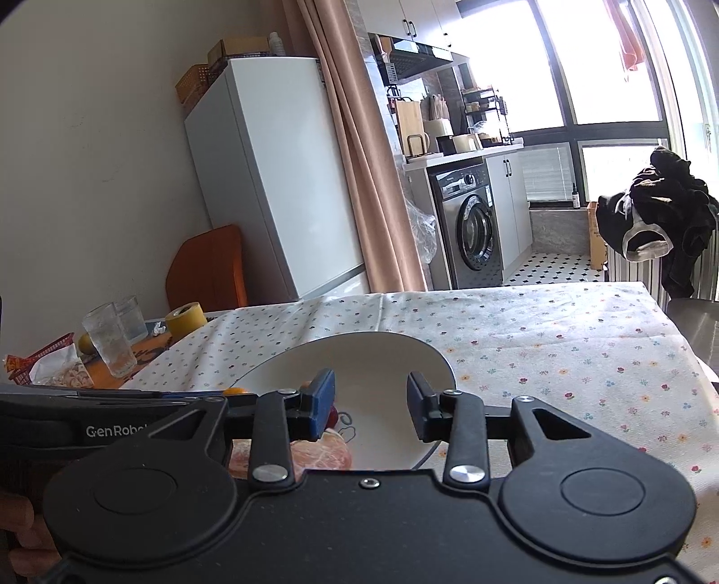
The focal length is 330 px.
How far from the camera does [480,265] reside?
1.864 m

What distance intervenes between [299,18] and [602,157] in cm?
222.6

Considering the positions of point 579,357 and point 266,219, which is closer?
point 579,357

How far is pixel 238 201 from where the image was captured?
1101 millimetres

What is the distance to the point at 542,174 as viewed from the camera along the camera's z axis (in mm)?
2312

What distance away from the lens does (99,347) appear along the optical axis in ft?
1.447

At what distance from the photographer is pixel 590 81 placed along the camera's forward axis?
5.352ft

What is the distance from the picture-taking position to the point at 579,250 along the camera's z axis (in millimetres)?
2209

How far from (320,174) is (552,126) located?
6.676ft

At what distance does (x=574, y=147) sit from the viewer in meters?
2.004

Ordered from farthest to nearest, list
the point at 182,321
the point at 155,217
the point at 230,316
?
1. the point at 155,217
2. the point at 230,316
3. the point at 182,321

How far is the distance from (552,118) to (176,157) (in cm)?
252.8

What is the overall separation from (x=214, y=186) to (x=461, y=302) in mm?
1154

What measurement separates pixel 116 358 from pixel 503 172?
90.91 inches

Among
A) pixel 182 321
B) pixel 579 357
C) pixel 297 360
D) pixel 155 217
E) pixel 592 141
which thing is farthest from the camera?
pixel 592 141

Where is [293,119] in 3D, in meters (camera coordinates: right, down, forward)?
(-0.260, -0.606, 1.011)

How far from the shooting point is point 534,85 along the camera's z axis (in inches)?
78.55

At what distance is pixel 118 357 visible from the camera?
46.2 centimetres

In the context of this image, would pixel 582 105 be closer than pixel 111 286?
No

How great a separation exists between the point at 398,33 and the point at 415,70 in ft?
1.545

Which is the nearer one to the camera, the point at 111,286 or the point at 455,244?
the point at 111,286

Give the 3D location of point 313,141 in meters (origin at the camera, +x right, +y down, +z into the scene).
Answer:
(-0.197, -0.547, 1.081)

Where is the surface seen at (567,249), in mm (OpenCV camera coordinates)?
(1559, -374, 2294)
